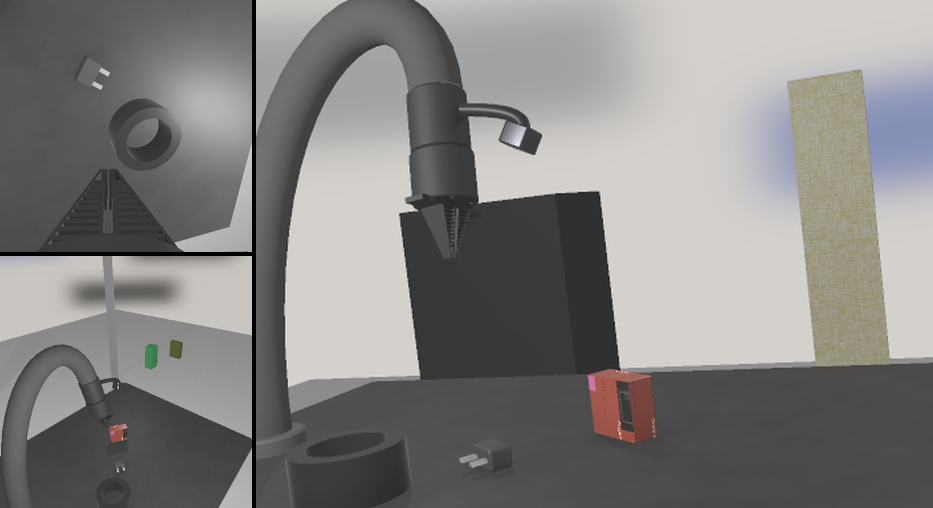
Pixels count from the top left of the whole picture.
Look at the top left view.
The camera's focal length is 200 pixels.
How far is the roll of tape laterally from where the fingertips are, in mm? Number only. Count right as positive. 85
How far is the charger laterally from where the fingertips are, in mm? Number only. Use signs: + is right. -25
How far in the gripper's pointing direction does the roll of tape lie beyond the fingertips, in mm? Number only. 199
